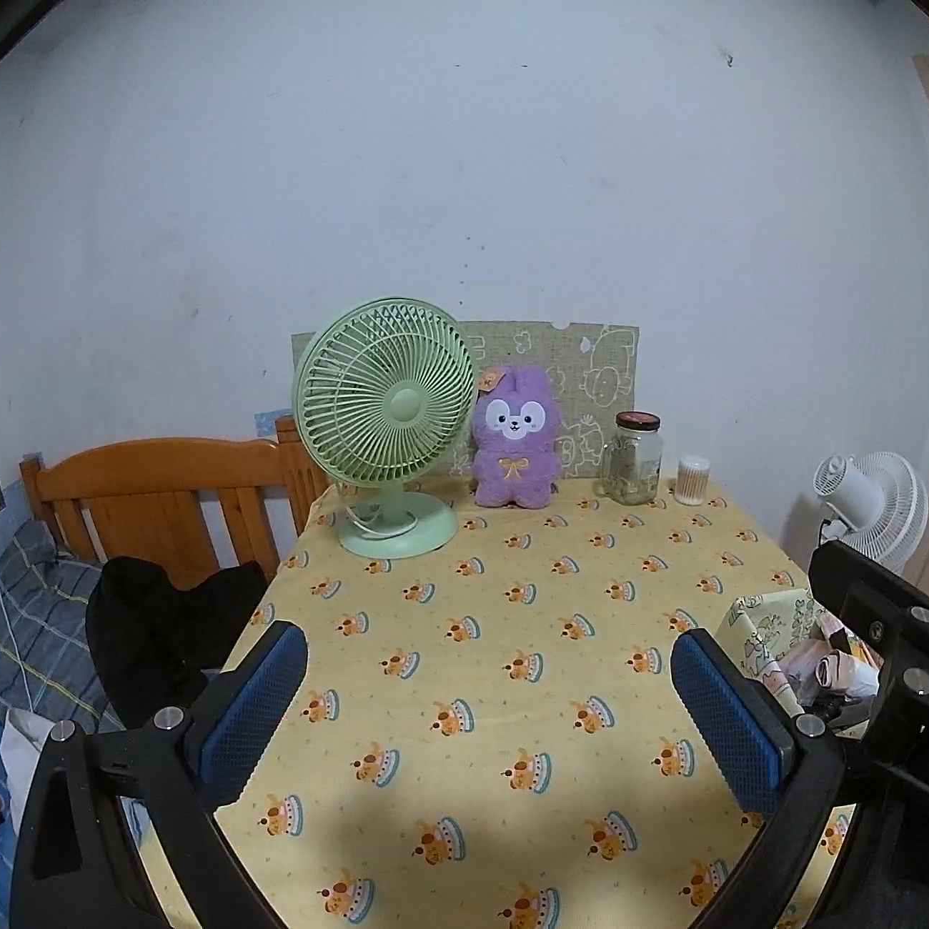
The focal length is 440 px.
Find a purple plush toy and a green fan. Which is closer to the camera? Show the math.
Purple plush toy: pixel (515, 424), depth ≈ 65.8 cm
Green fan: pixel (384, 385), depth ≈ 43.3 cm
Compare the depths: 43.3 < 65.8
Closer: green fan
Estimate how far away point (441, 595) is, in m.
0.49
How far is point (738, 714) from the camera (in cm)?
7.0
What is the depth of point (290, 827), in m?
0.23
